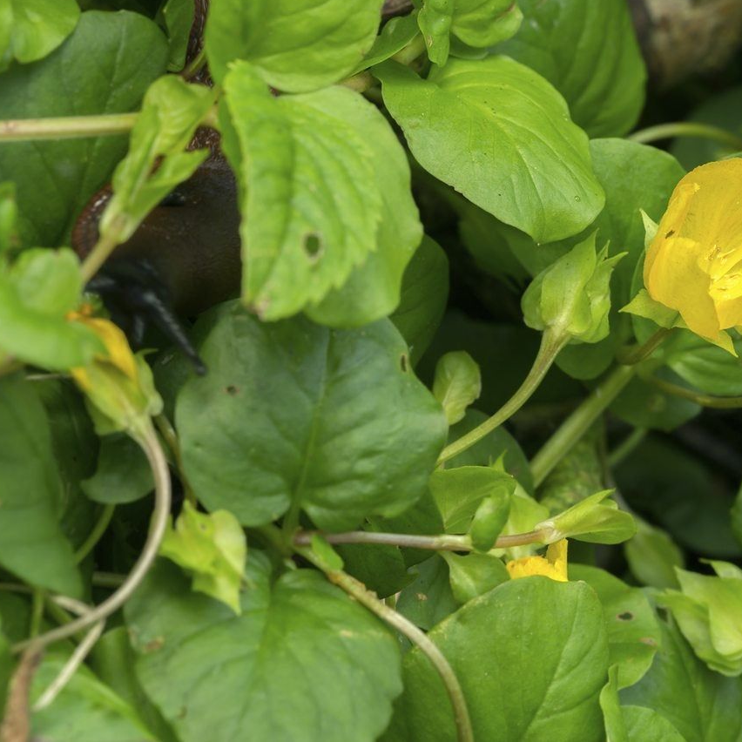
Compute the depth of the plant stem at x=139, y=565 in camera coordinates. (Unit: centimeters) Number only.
16.0
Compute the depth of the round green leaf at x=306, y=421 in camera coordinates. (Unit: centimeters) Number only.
16.7
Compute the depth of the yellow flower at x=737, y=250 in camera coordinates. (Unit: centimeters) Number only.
18.0
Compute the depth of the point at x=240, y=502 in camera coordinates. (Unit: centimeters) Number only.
16.6
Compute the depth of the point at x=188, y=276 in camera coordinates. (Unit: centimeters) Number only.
17.5
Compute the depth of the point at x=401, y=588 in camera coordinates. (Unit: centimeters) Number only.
17.6
